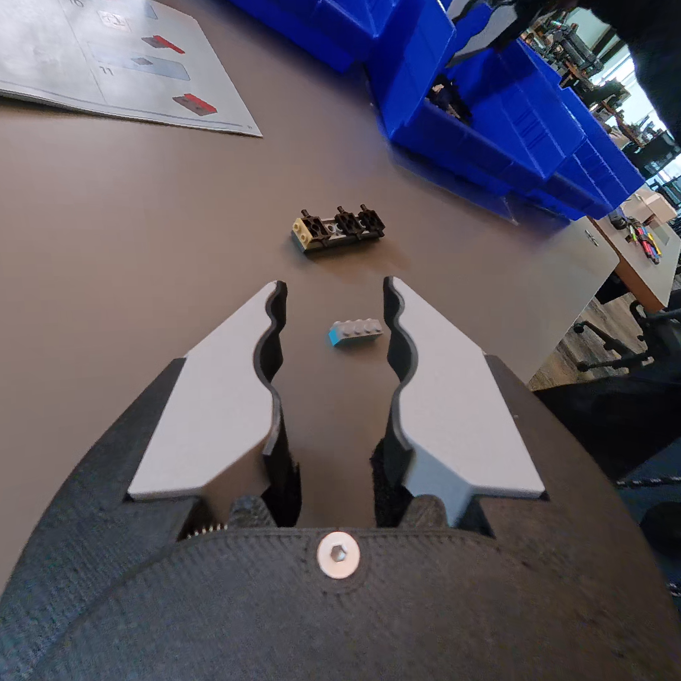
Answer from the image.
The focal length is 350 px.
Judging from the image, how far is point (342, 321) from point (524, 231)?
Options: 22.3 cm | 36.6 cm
36.6 cm

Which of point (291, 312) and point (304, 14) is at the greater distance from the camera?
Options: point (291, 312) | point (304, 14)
point (304, 14)

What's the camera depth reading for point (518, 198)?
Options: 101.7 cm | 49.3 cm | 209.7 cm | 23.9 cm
49.3 cm

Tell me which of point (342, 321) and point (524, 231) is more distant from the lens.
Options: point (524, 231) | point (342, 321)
point (524, 231)

